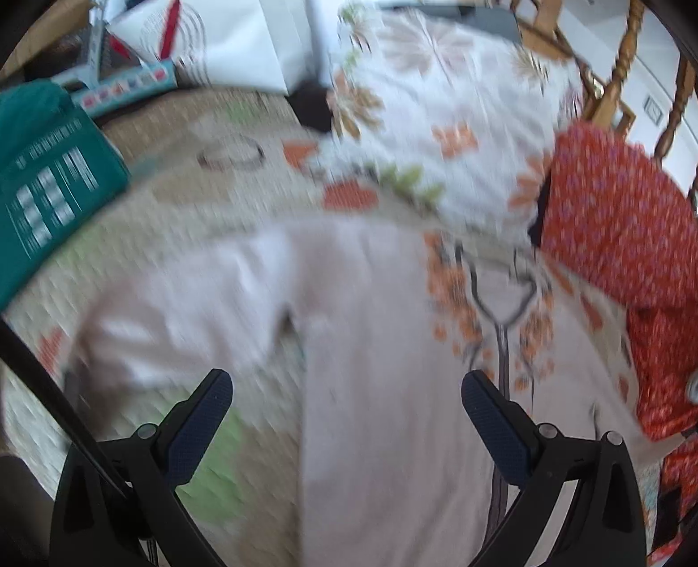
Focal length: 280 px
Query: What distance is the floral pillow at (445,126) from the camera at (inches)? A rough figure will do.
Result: 15
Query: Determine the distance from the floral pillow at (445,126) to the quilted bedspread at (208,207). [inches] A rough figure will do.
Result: 15
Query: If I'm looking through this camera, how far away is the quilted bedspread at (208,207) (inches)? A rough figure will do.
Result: 12
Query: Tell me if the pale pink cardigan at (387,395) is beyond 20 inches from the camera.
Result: No.
